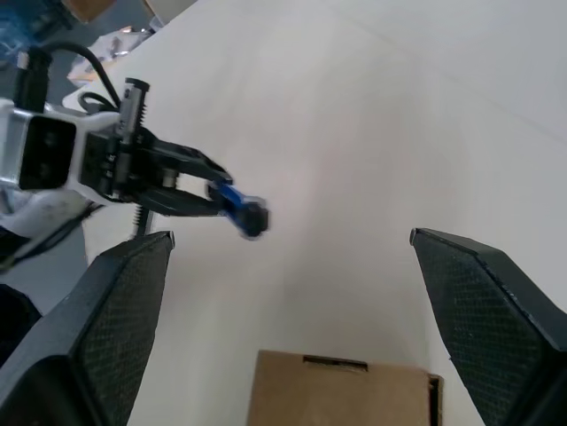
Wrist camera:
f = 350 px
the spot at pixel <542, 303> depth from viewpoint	6.2cm.
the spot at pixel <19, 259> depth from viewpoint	30.4cm.
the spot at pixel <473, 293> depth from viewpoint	7.2cm.
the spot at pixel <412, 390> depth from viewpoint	14.1cm.
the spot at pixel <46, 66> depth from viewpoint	18.6cm.
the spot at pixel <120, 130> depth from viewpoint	21.6cm.
